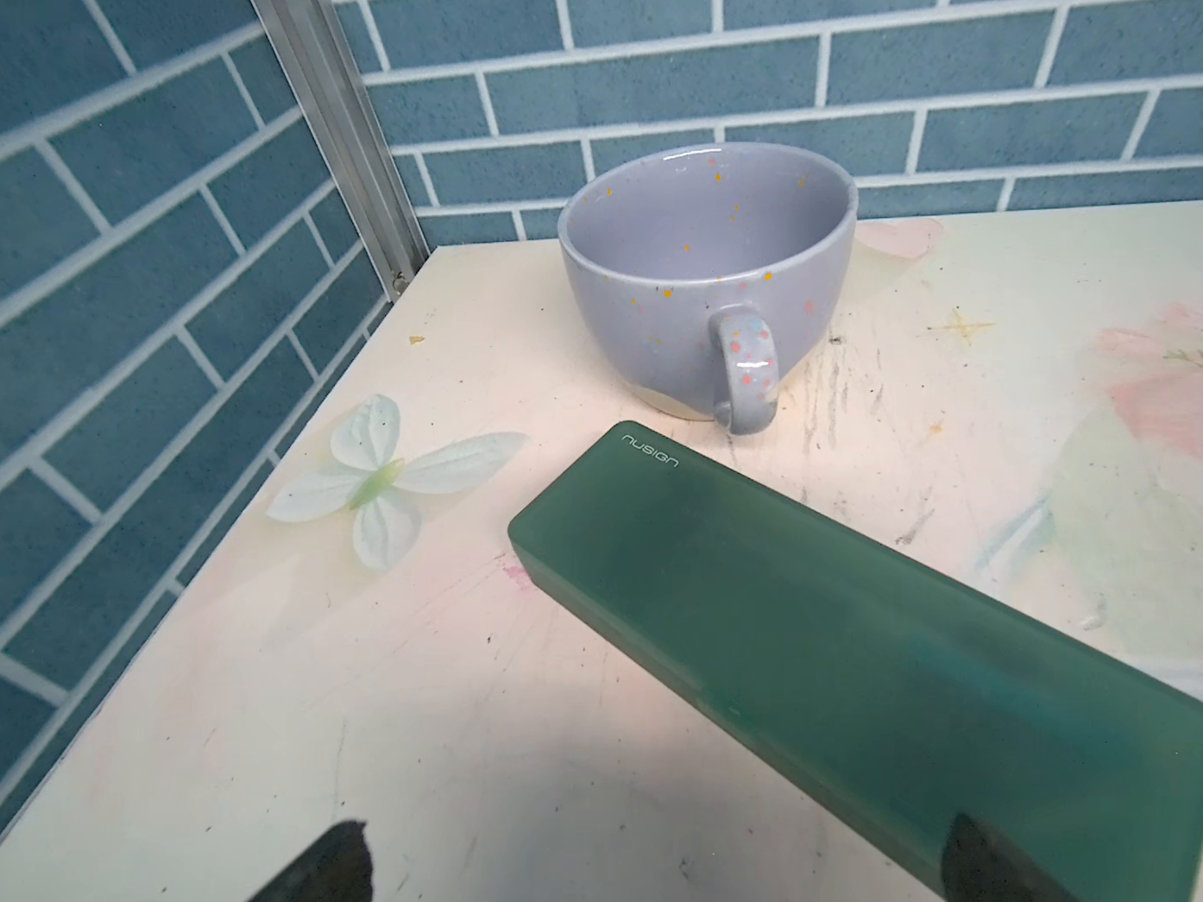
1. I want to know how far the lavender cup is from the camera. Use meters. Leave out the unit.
0.224
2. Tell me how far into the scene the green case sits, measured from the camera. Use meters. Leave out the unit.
0.176
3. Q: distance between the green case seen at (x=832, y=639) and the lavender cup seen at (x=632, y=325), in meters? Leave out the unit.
0.128
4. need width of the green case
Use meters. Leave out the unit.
0.075
